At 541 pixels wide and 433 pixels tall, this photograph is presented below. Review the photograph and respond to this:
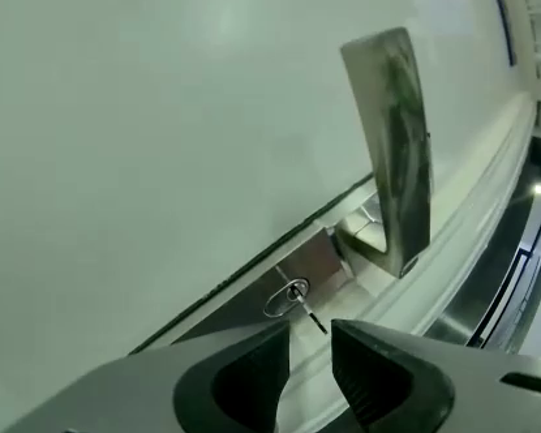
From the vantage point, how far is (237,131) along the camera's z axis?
10.0 cm

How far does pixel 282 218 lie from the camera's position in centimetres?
12.3

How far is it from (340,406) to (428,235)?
0.21 meters

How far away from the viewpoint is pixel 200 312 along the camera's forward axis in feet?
0.38

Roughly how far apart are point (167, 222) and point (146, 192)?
18 millimetres

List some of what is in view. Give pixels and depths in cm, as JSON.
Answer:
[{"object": "lock plate", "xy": [307, 268], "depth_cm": 12.7}, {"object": "handle", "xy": [391, 150], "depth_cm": 6.2}, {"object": "key", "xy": [300, 298], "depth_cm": 13.2}]

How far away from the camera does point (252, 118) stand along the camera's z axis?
10.0 cm

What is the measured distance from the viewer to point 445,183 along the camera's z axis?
18.2 centimetres

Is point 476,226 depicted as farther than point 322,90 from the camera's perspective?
Yes

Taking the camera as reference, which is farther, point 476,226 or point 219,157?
point 476,226

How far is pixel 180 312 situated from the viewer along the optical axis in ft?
0.38

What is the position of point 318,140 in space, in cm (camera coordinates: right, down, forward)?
(2.8, -4.8, 11.5)

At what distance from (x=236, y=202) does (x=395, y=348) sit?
10.1 cm

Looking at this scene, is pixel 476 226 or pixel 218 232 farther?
pixel 476 226

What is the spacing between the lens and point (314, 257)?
0.416 feet

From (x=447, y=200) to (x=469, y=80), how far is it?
18.0 centimetres

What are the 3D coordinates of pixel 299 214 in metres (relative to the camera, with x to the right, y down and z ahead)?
(0.018, -0.001, 0.126)

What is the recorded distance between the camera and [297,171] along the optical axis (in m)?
0.12
